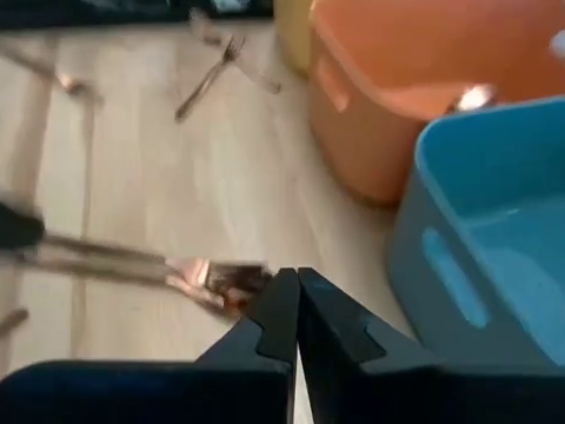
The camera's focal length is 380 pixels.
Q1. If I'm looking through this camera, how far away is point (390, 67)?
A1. approx. 17.4 inches

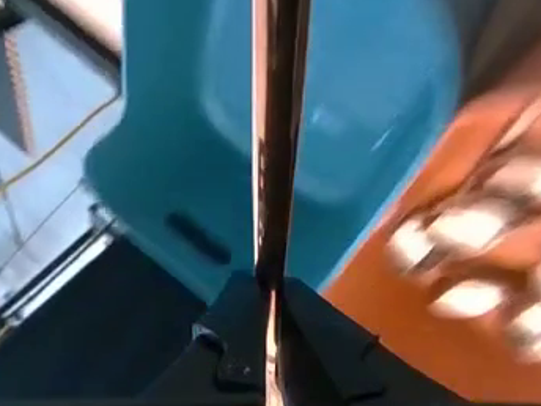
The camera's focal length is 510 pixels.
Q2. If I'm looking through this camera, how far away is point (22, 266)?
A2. approx. 166.1 inches

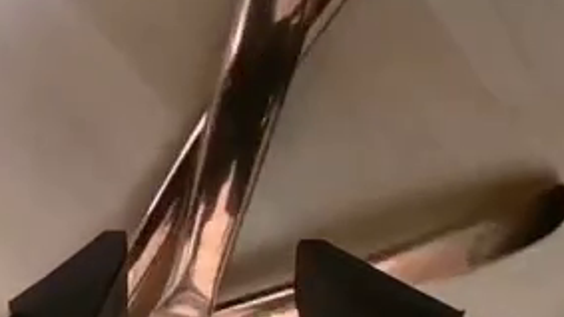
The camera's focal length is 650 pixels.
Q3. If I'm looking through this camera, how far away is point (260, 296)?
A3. approx. 6.1 inches

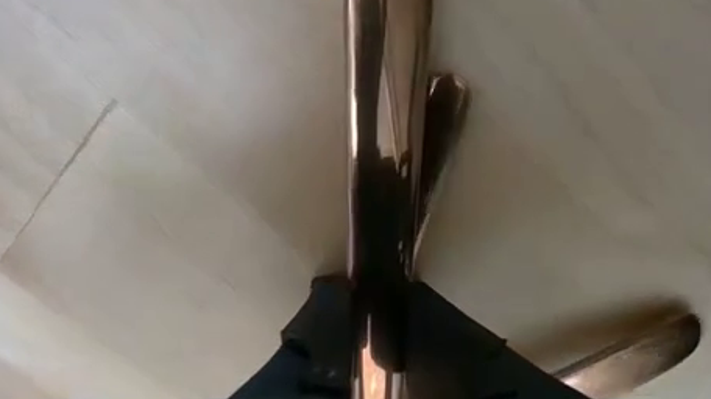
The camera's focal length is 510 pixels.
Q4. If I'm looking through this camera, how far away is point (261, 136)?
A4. approx. 4.2 inches

